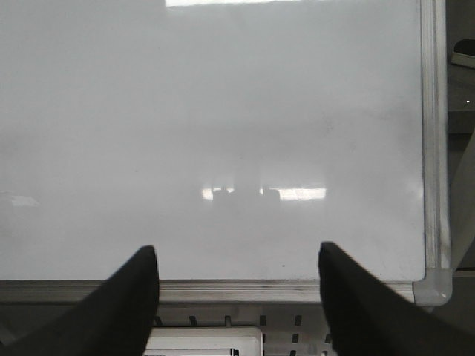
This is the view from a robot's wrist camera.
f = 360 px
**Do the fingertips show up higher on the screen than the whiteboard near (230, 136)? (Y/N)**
N

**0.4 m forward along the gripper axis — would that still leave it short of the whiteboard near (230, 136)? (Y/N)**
N

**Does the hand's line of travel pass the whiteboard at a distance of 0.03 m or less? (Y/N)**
Y

